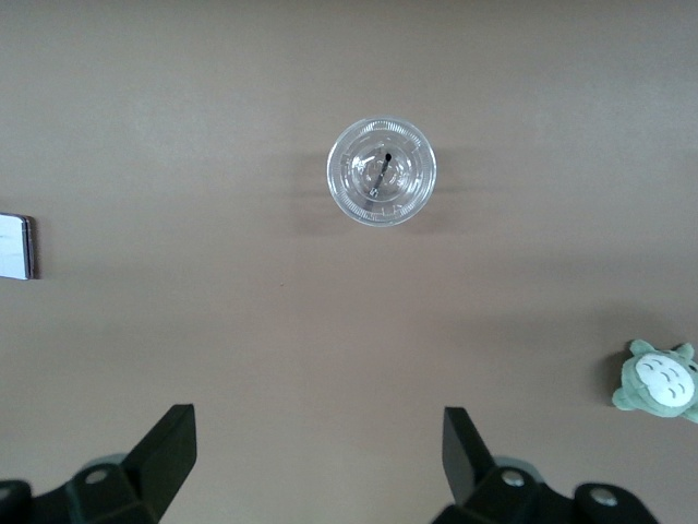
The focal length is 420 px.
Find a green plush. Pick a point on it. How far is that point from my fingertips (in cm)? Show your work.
Where the fingertips would meet: at (323, 417), depth ≈ 16.4 cm
Green plush: at (658, 379), depth ≈ 48.9 cm
Ahead = object depth − fingertip depth = 48.9 − 16.4 = 32.5 cm
Right of the fingertips ≈ 36.9 cm
Down from the fingertips ≈ 7.6 cm
Distance = √(ahead² + right² + down²) = √(32.5² + 36.9² + 7.6²) = 49.8 cm
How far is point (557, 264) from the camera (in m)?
0.528
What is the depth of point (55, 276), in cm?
57.6
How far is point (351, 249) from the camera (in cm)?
54.2
